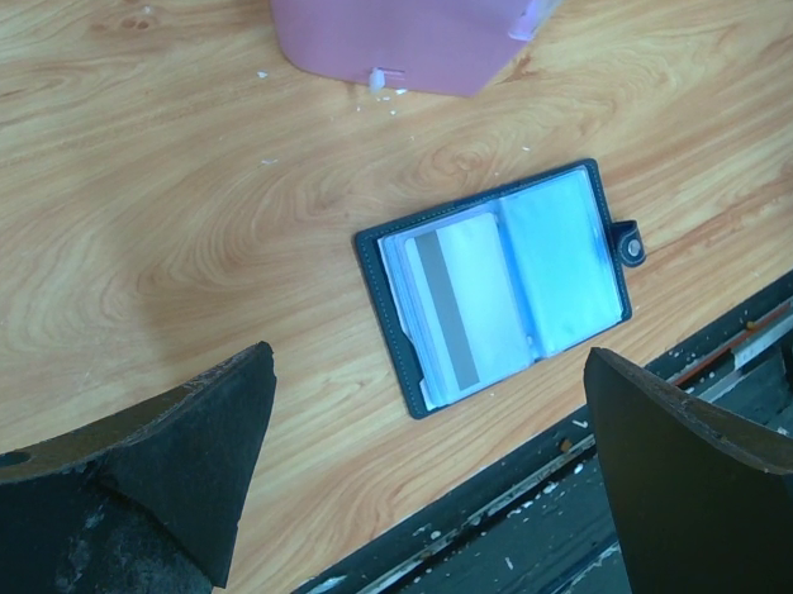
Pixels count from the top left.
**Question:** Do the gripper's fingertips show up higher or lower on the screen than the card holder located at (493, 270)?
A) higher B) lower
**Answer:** B

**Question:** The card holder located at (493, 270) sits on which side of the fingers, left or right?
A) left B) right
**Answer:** B

